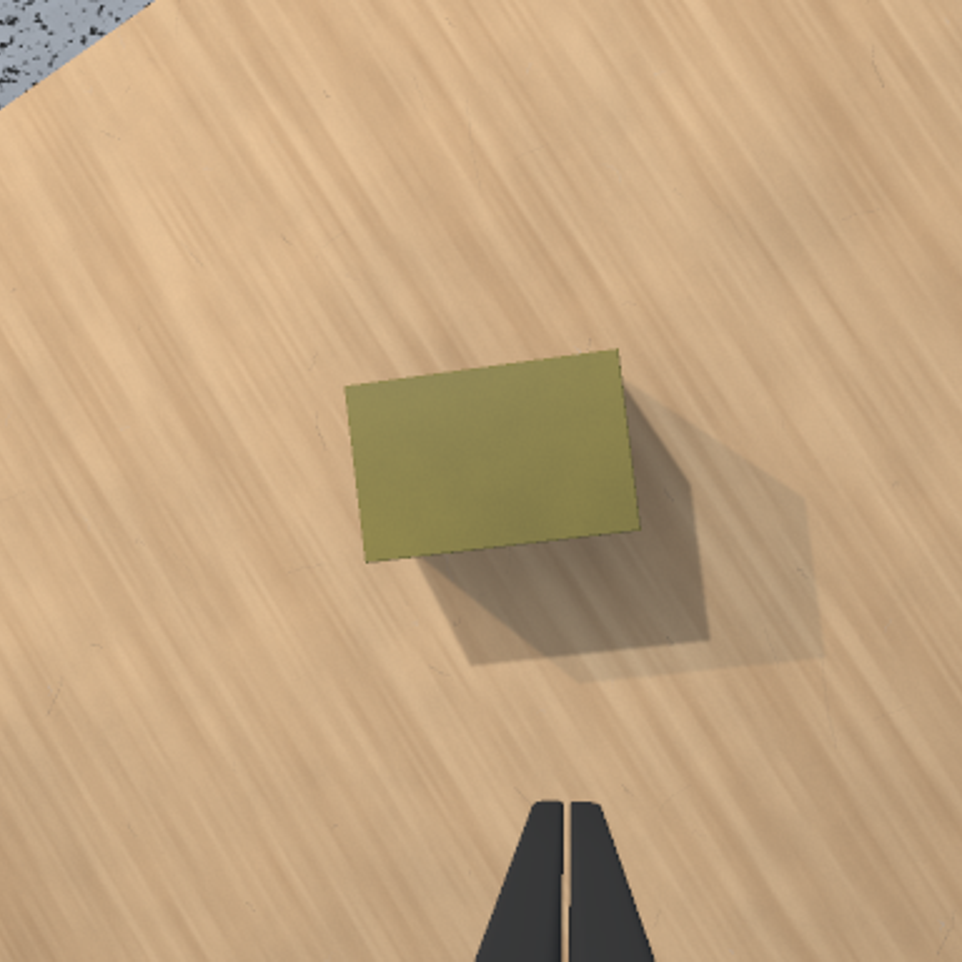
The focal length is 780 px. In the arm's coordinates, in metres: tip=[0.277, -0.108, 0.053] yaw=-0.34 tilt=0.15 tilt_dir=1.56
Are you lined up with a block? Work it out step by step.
Block: pixel (492, 457)
Going straight down, the gripper lands at: (585, 660)
Offset right in the image: about -0.023 m
Offset up in the image: about 0.059 m
Image right, in the arm's axes = (cos(yaw), sin(yaw)) = (cos(-0.34), sin(-0.34)) = (0.943, -0.333)
Image up, in the arm's axes = (-sin(yaw), cos(yaw)) = (0.333, 0.943)
Move = offset right * image right + offset up * image up = -0.023 * (0.943, -0.333) + 0.059 * (0.333, 0.943) = (-0.002, 0.063) m
Goal = tip + move = (0.277, -0.108) + (-0.002, 0.063) = (0.275, -0.045) m
Length of the move = sqrt((-0.002)^2 + 0.063^2) = 0.063 m
Lined up (within 0.02 m)? 0.063 >= 0.02, so no
